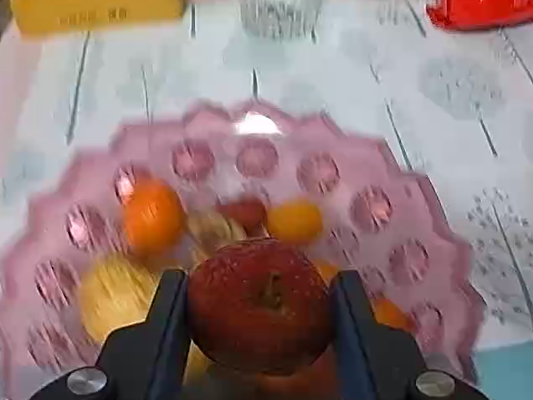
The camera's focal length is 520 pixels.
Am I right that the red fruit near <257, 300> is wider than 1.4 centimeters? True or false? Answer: True
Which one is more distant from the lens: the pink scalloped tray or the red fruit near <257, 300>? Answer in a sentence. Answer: Between the red fruit near <257, 300> and the pink scalloped tray, the one that lies farther from the camera is the pink scalloped tray.
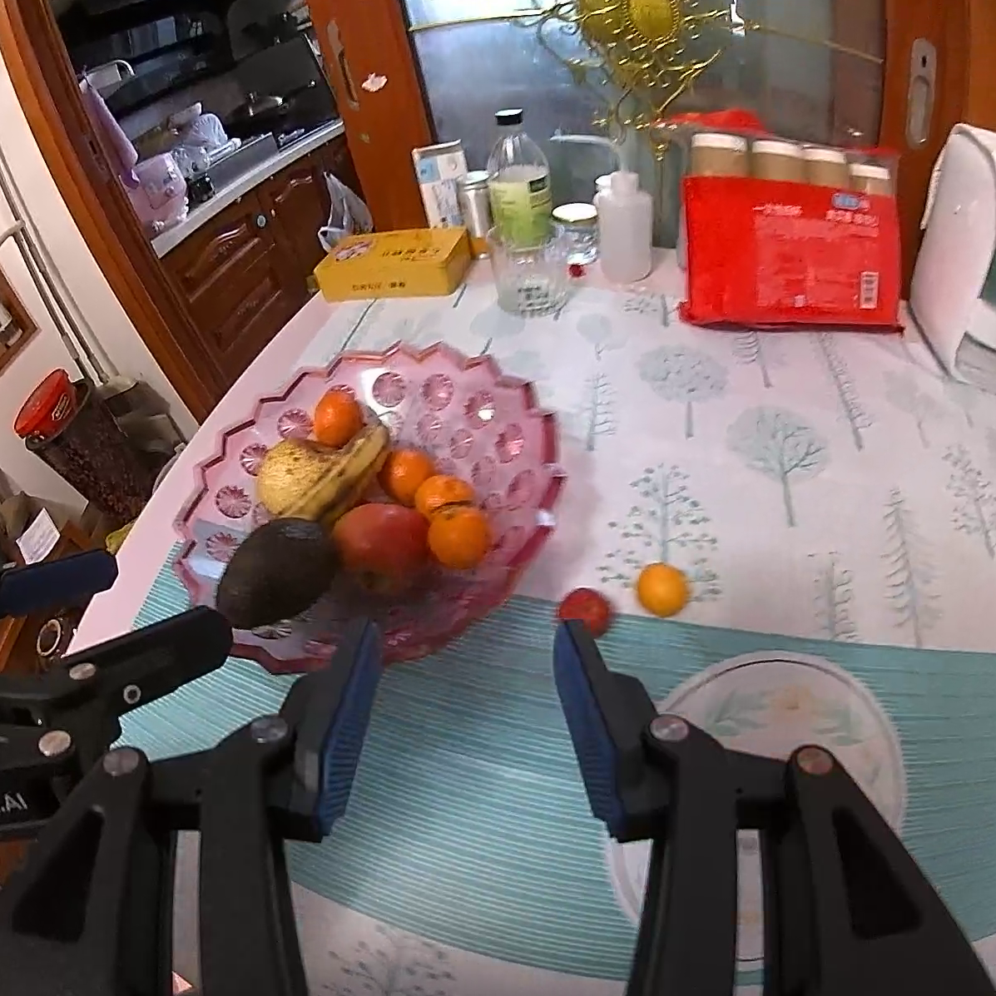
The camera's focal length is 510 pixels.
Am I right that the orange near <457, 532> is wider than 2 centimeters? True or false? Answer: True
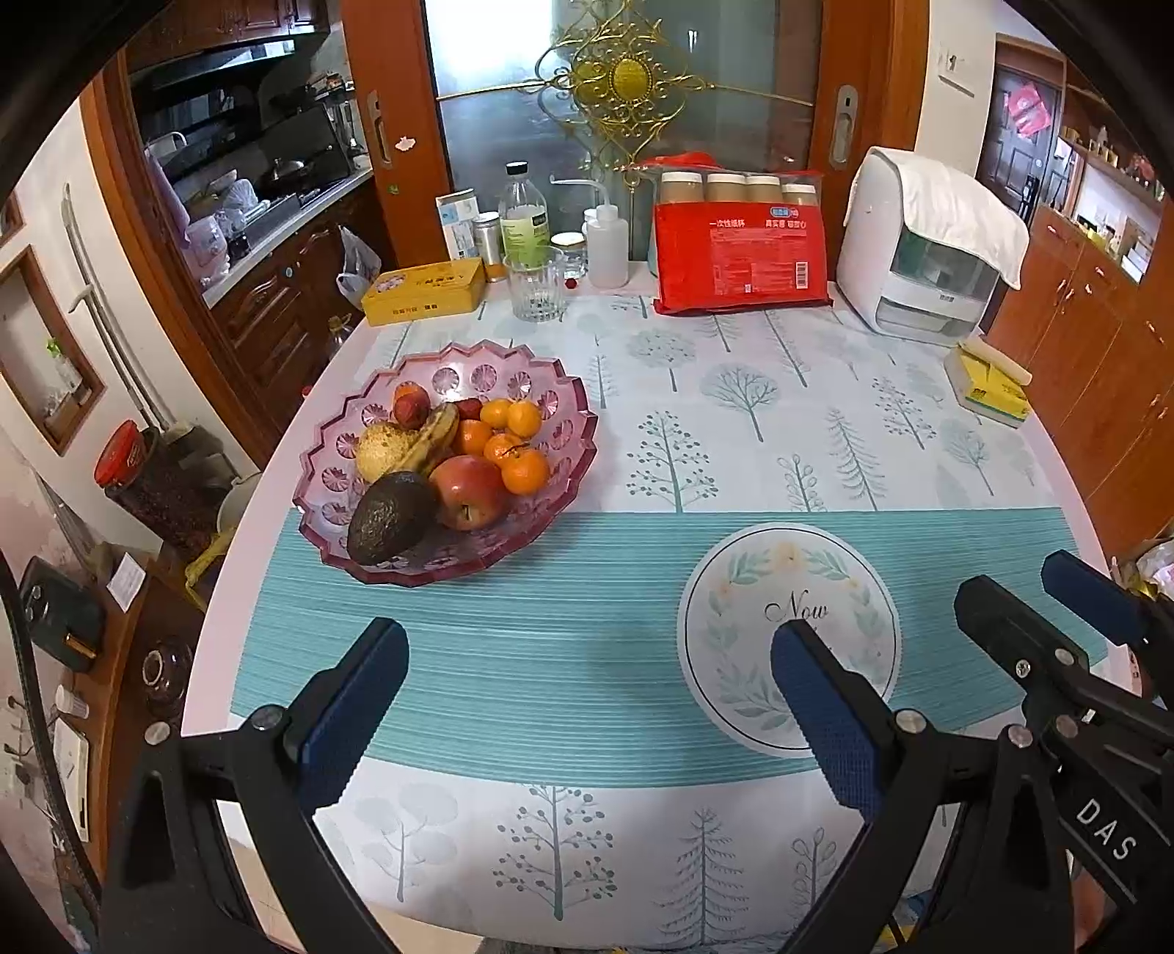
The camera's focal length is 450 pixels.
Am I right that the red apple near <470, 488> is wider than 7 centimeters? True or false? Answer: False
